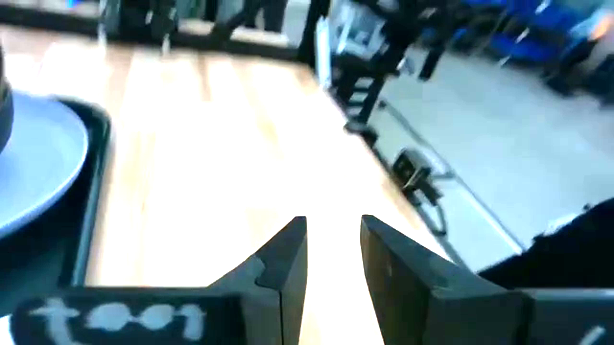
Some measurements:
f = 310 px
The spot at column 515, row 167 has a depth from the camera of two hundred thirty-four centimetres.
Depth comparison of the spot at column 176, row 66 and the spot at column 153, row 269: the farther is the spot at column 176, row 66.
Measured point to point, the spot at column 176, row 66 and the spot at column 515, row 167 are two hundred fifty-four centimetres apart.
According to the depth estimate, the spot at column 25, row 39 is fifty-two centimetres from the camera.
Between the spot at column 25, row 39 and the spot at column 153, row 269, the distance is fifty-two centimetres.
